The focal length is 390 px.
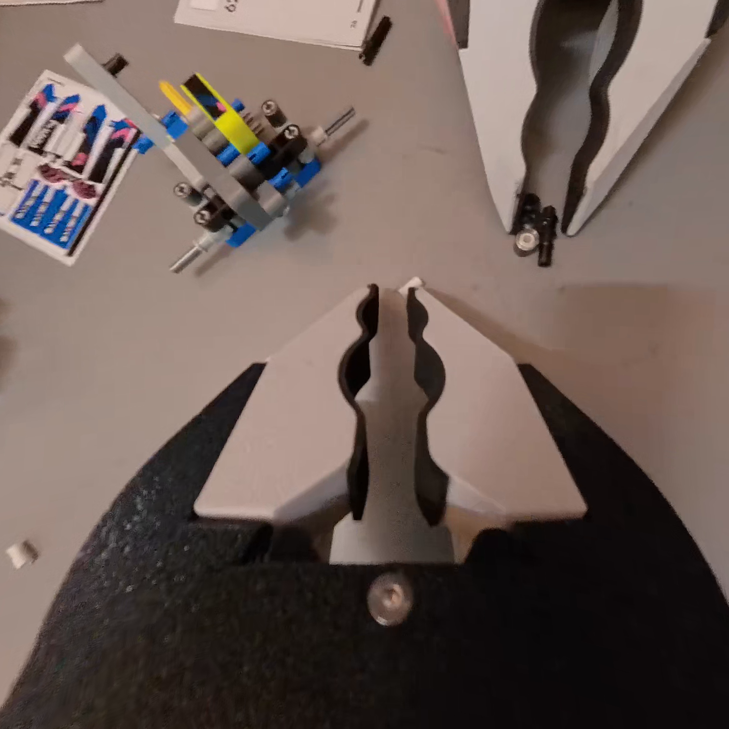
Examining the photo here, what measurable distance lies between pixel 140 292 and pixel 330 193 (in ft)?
0.325

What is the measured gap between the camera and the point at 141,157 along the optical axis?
19.1 cm

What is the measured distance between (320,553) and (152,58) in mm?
247

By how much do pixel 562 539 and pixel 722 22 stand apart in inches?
5.48

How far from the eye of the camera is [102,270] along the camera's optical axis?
19.1 cm

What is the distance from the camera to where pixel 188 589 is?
5.8 centimetres

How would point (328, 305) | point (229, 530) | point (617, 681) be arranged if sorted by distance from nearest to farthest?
point (617, 681), point (229, 530), point (328, 305)

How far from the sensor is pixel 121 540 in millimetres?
66

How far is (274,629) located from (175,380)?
148 millimetres

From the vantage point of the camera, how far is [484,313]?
0.495ft

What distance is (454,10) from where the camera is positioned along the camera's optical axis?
0.102 meters

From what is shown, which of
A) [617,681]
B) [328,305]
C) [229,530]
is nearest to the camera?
[617,681]

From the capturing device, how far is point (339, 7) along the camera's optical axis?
172mm

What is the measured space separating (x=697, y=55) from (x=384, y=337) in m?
0.132

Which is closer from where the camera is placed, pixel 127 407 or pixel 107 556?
pixel 107 556

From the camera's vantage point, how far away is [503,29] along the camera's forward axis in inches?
4.01

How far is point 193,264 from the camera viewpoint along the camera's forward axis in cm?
18.1

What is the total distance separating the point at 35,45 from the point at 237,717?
31.6 centimetres

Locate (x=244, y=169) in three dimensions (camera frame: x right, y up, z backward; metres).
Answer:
(-0.042, 0.070, -0.135)

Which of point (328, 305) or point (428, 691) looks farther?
point (328, 305)

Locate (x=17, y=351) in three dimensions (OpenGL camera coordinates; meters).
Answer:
(-0.162, 0.009, -0.197)

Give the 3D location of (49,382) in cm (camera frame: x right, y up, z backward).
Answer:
(-14.2, -0.6, -19.2)
